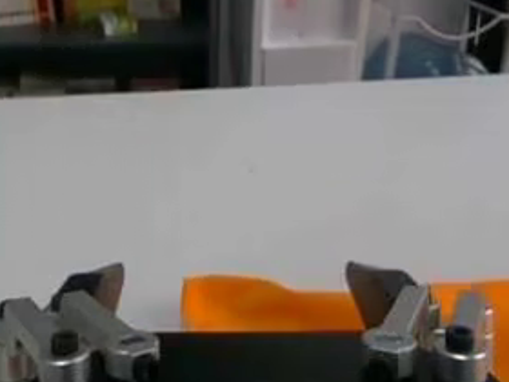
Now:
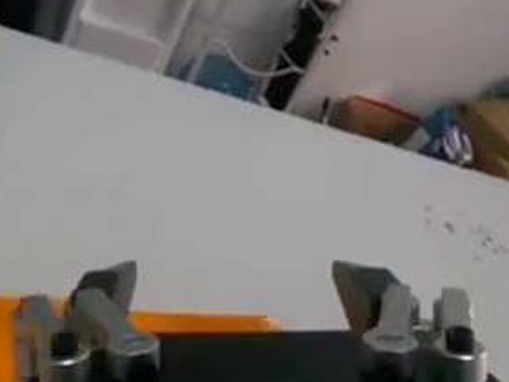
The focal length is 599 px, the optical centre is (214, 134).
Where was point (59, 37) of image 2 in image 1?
[240, 77]
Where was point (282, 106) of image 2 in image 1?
[498, 61]
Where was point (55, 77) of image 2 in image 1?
[373, 123]
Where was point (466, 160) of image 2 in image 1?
out of view
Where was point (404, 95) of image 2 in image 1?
out of view
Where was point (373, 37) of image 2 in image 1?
out of view
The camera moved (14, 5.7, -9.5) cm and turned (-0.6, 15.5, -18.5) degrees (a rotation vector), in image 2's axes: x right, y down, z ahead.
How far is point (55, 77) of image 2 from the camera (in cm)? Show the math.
Same point in image 1: (373, 123)
Lens distortion: small
Corrected for the turn = (373, 123) rotated by (0.6, -15.5, 18.5) degrees = (207, 141)
Disparity in x = 207 - 55 = 152 px
Pixels from centre = 207 - 214 = -7 px
Depth = (focal length × move right - pixels from centre × move ahead) / disparity = (599 × 14 - (-7) × (-9.5)) / 152 = (8386 - 66.5) / 152 = 8319.5 / 152 = 54.7 cm
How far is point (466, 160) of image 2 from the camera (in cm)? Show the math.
Same point in image 1: out of view, so can't triangulate
Depth ≈ 216.1 cm
